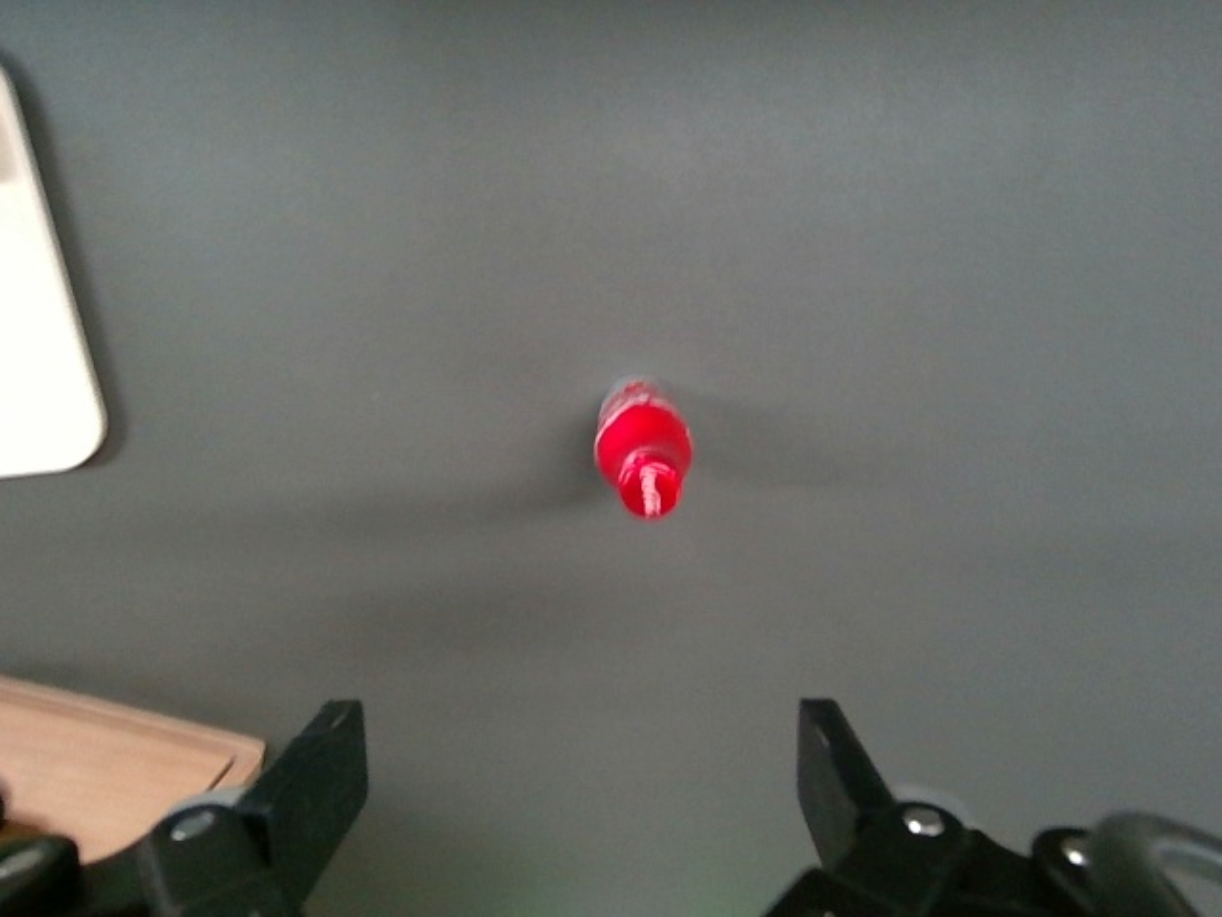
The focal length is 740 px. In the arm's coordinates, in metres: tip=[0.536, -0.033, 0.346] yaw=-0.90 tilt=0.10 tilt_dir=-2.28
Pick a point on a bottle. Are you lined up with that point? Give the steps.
Bottle: at (642, 440)
Going straight down, the gripper lands at: (597, 422)
Error right in the picture: about 0.024 m
Error up in the picture: about 0.019 m, after correcting for the viewing angle (in raw pixels, the point is below the landing spot)
Picture right, in the arm's axes = (cos(yaw), sin(yaw)) = (cos(-0.90), sin(-0.90)) = (0.622, -0.783)
Picture up, in the arm's axes = (-sin(yaw), cos(yaw)) = (0.783, 0.622)
Move = error right * picture right + error up * picture up = 0.024 * (0.622, -0.783) + 0.019 * (0.783, 0.622) = (0.030, -0.007) m
Goal = tip + move = (0.536, -0.033) + (0.030, -0.007) = (0.566, -0.040) m
Length of the move = sqrt(0.030^2 + (-0.007)^2) = 0.031 m
Lined up (within 0.02 m)? 0.031 >= 0.02, so no
